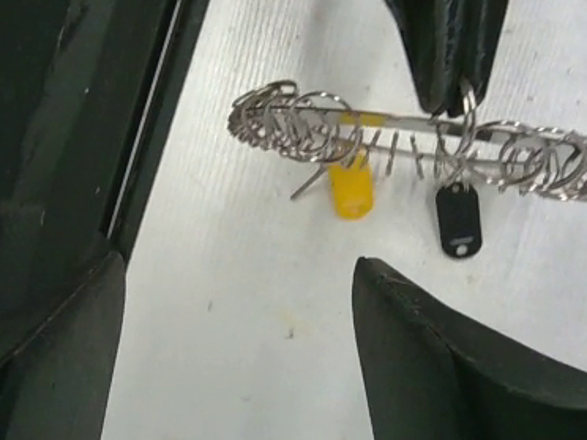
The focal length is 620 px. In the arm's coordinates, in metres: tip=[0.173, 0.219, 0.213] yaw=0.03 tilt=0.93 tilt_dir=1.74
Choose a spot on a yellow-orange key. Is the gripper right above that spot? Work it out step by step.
Yellow-orange key: pixel (349, 180)
Spot straight below the gripper: (309, 245)
Offset right in the image ≈ 0.023 m
Offset up in the image ≈ 0.036 m
Image right, in the arm's axes = (cos(yaw), sin(yaw)) = (cos(0.03), sin(0.03)) = (1.000, 0.030)
Image up, in the arm's axes = (-sin(yaw), cos(yaw)) = (-0.030, 1.000)
Move = offset right × image right + offset up × image up = 0.023 × (1.000, 0.030) + 0.036 × (-0.030, 1.000) = (0.022, 0.037) m
New position = tip + move = (0.173, 0.219) + (0.022, 0.037) = (0.195, 0.256) m
Length of the move = √(0.022² + 0.037²) = 0.043 m
Lined up (within 0.02 m)? 0.043 ≥ 0.02, so no
